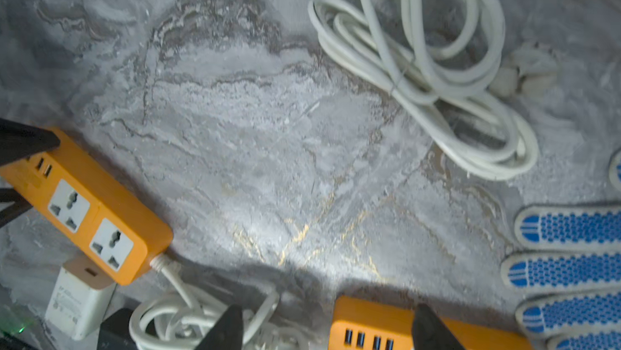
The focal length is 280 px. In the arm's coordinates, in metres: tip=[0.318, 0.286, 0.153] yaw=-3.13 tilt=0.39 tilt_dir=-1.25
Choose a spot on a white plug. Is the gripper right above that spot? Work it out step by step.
White plug: at (84, 286)
Spot straight below the gripper: (355, 210)
Gap right in the picture ≈ -0.245 m
Gap up in the picture ≈ -0.069 m
Picture right, in the arm's axes = (cos(yaw), sin(yaw)) = (cos(-3.13), sin(-3.13)) = (-1.000, -0.012)
Picture up, in the arm's axes = (-sin(yaw), cos(yaw)) = (0.012, -1.000)
Move = gap right · picture right + gap up · picture up = -0.245 · (-1.000, -0.012) + (-0.069) · (0.012, -1.000) = (0.244, 0.072) m
Goal = tip + move = (0.318, 0.286) + (0.244, 0.072) = (0.562, 0.358) m
Length of the move = √(0.244² + 0.072²) = 0.254 m
Lined up (within 0.02 m)? 0.254 ≥ 0.02, so no
